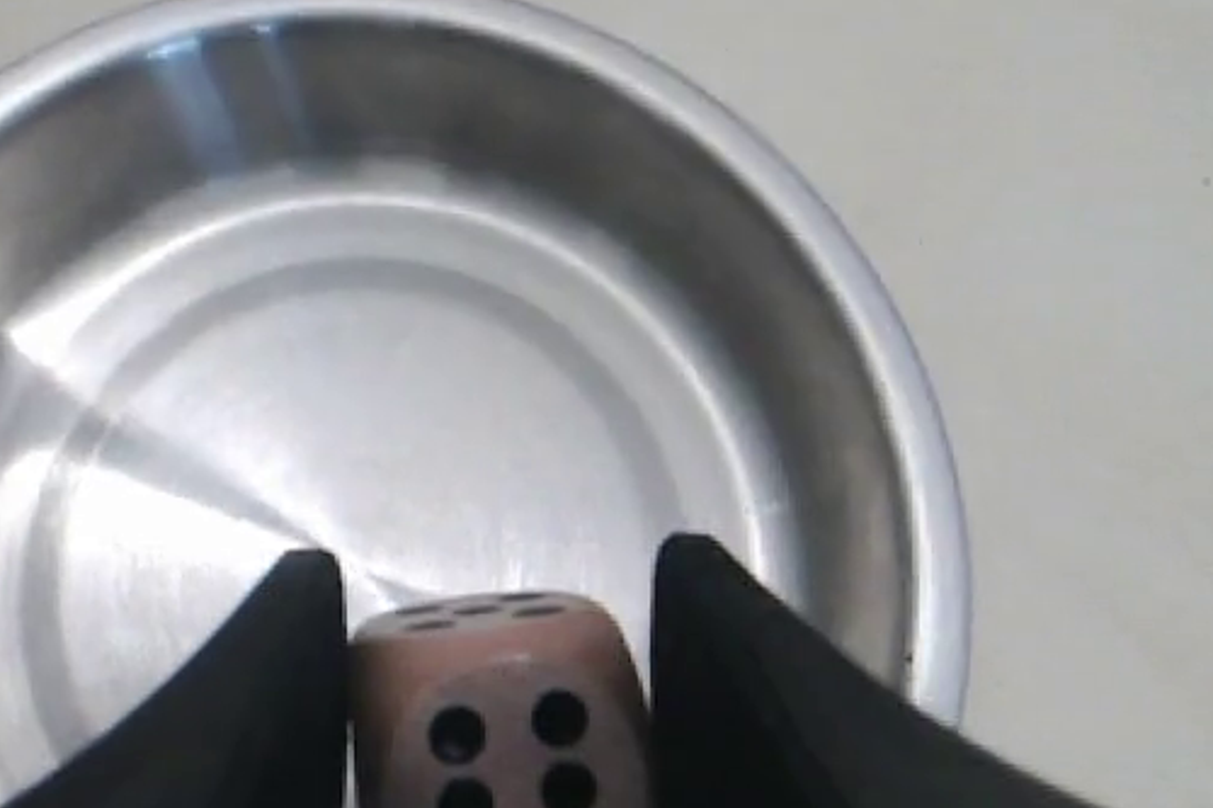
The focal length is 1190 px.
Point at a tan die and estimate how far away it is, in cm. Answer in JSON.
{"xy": [496, 765], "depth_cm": 10.9}
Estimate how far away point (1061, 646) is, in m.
0.207
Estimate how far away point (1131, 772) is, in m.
0.201
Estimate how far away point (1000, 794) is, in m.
0.070
